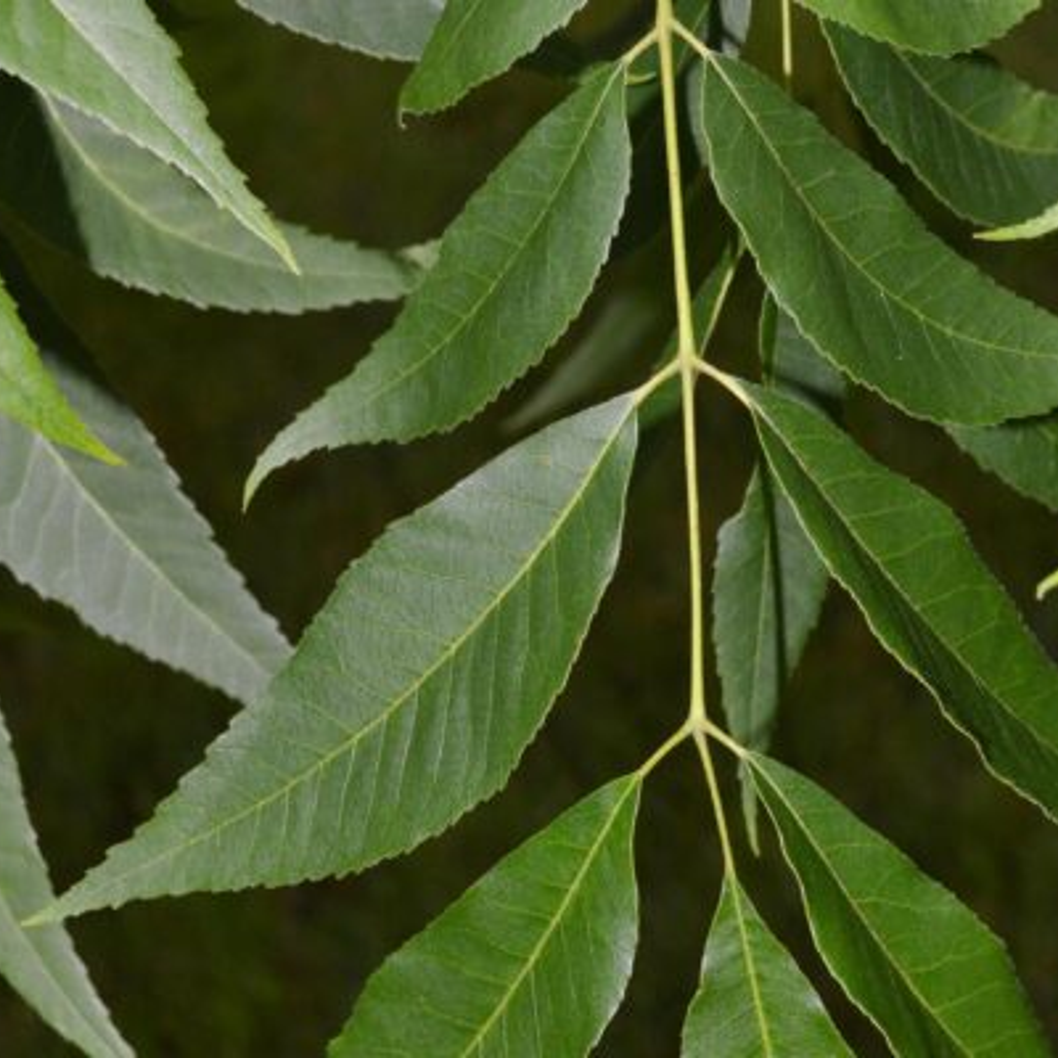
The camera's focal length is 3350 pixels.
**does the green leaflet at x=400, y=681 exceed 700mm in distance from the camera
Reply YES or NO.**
NO

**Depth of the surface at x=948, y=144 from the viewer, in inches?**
The surface at x=948, y=144 sits about 22.2in away.

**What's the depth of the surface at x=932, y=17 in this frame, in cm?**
The surface at x=932, y=17 sits about 47.7cm away.

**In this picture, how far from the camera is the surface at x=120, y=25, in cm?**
45.6cm, roughly.

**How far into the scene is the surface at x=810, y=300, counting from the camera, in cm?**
It's about 49.9cm away.

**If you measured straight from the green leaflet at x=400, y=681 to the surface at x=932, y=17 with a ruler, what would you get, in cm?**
My estimate is 12.2cm.

